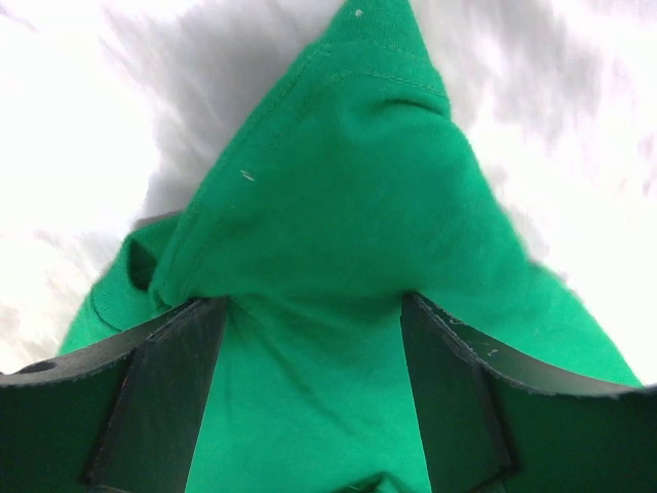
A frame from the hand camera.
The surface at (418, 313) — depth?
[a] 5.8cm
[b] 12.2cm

b

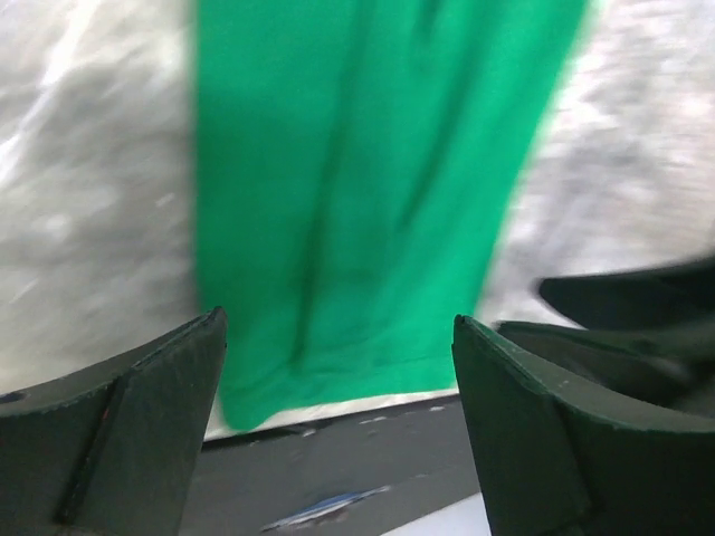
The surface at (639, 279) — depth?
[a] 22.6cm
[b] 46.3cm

a

